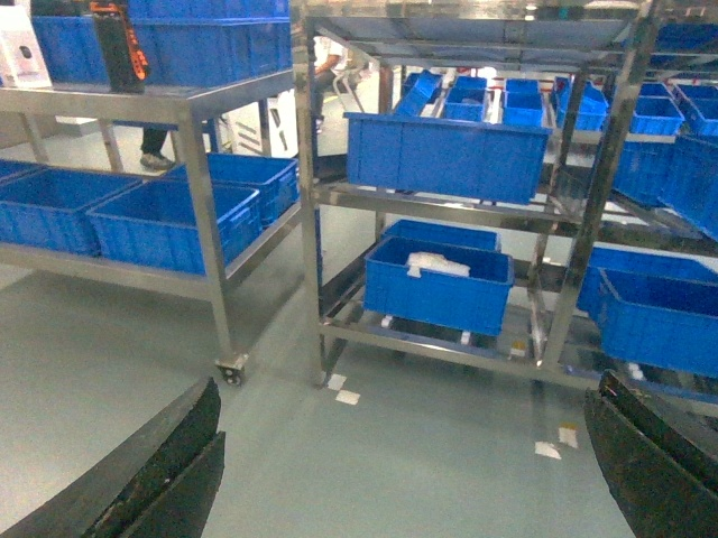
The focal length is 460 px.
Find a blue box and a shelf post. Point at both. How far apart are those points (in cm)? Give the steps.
Blue box: pixel (462, 303), depth ≈ 128.2 cm
Shelf post: pixel (644, 33), depth ≈ 78.0 cm
Difference across the image ≈ 53.7 cm
Depth difference = 128.2 - 78.0 = 50.2 cm
Total distance = sqrt(difference across the image^2 + depth difference^2) = sqrt(53.7^2 + 50.2^2) = 73.5 cm
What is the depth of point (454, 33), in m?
1.003
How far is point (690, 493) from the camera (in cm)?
7.4
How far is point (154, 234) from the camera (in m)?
1.300
